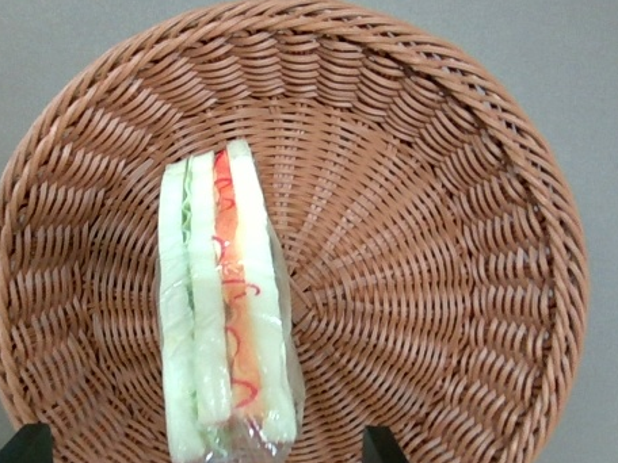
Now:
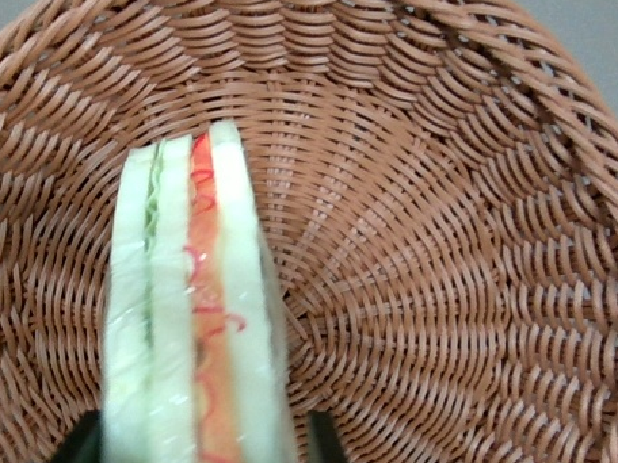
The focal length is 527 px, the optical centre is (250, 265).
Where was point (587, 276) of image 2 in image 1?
[525, 244]
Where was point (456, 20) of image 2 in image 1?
[408, 58]
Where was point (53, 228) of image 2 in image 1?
[105, 230]
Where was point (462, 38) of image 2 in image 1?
[414, 69]
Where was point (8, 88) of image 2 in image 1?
[75, 124]
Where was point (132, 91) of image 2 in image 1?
[164, 119]
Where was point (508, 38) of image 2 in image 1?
[449, 69]
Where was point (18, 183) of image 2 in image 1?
[78, 196]
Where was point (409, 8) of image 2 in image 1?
[374, 49]
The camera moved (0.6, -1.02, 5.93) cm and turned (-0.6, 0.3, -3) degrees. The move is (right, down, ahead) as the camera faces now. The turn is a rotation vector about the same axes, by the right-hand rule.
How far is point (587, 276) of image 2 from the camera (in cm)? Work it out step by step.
Same point in image 1: (525, 244)
Lens distortion: small
With the camera's turn undone = (525, 244) rotated by (0.6, -0.3, 3) degrees = (522, 253)
Parallax in x = 522 - 587 = -65 px
Pixels from centre = 522 - 250 = 272 px
Depth = (focal length · move right - pixels from centre · move ahead) / parallax = (527 · 0.6 - 272 · 5.93) / (-65) = (316.2 - 1612.96) / (-65) = -1296.76 / (-65) = 20.0 cm
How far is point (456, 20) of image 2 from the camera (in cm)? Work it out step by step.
Same point in image 1: (408, 58)
Lens distortion: small
With the camera's turn undone = (408, 58) rotated by (0.6, -0.3, 3) degrees = (416, 60)
Parallax in x = 416 - 456 = -40 px
Pixels from centre = 416 - 250 = 166 px
Depth = (focal length · move right - pixels from centre · move ahead) / parallax = (527 · 0.6 - 166 · 5.93) / (-40) = (316.2 - 984.38) / (-40) = -668.18 / (-40) = 16.7 cm
